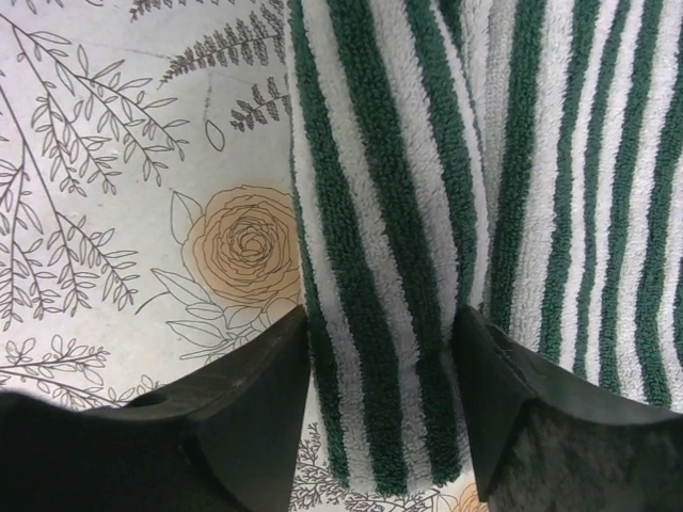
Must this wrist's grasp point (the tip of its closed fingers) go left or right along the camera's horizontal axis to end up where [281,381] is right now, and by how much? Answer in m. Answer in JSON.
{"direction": "left", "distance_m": 0.027}

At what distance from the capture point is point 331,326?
0.416ft

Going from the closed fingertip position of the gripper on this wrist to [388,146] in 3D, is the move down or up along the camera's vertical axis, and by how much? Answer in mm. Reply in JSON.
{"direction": "up", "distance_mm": 46}

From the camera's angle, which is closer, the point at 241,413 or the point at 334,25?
the point at 241,413

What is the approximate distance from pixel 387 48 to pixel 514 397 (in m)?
0.083

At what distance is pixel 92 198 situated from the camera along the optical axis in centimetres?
14.2

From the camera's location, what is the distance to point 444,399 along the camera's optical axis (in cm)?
13.0

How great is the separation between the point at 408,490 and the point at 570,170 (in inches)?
4.36

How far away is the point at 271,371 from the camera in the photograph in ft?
0.313

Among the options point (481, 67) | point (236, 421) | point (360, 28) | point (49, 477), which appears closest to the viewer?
point (49, 477)

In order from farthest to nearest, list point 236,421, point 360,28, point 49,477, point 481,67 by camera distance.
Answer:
1. point 481,67
2. point 360,28
3. point 236,421
4. point 49,477

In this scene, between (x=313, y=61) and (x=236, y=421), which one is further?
(x=313, y=61)

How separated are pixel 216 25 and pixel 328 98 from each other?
0.166 ft

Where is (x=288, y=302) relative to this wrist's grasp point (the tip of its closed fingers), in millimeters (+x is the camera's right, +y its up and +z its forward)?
(-31, 4, 8)

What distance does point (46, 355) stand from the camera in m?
0.148

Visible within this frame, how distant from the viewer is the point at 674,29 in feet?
0.454

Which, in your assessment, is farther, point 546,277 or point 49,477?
point 546,277

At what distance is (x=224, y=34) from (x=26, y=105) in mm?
57

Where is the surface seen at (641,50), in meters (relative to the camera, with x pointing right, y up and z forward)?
(0.096, 0.066, 0.138)

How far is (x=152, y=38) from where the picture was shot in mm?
137

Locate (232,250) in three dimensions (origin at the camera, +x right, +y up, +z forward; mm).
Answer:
(-34, 2, 151)

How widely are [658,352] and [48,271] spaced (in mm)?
201

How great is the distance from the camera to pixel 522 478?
0.070 m

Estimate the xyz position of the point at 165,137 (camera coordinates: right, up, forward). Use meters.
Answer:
(-0.051, 0.035, 0.142)

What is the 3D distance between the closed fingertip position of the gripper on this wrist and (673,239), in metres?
0.106

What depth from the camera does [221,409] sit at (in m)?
0.071

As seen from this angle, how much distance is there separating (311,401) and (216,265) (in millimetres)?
57
